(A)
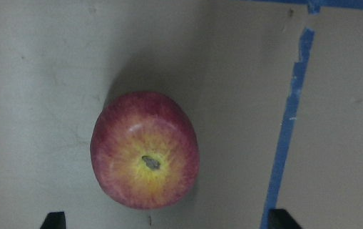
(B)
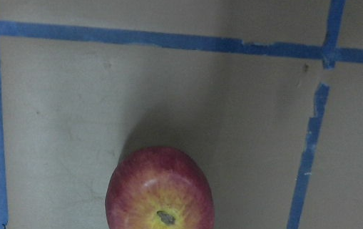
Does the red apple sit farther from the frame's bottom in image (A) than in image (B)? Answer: Yes.
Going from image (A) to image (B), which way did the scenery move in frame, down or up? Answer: Down.
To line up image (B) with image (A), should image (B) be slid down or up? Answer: Up.
